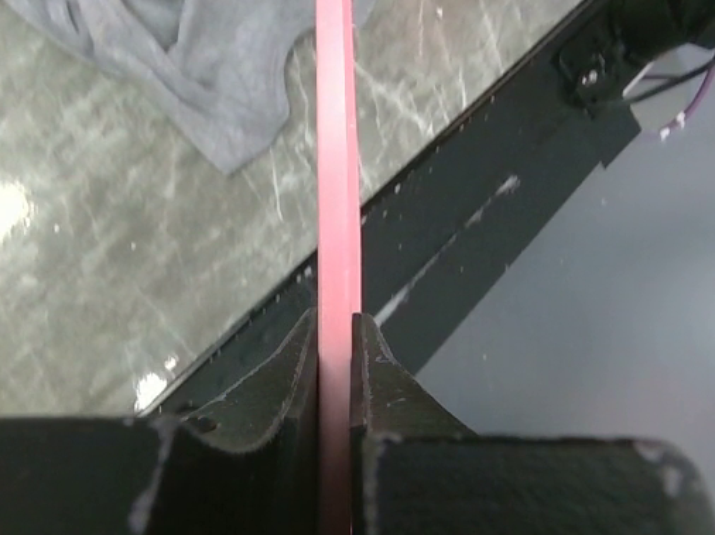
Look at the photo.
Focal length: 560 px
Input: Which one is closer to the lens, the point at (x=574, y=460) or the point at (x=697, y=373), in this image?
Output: point at (x=574, y=460)
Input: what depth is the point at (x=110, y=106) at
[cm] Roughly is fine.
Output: 35
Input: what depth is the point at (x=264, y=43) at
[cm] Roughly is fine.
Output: 38
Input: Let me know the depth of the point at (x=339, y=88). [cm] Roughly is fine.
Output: 12
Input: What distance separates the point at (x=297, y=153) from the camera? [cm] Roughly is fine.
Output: 39
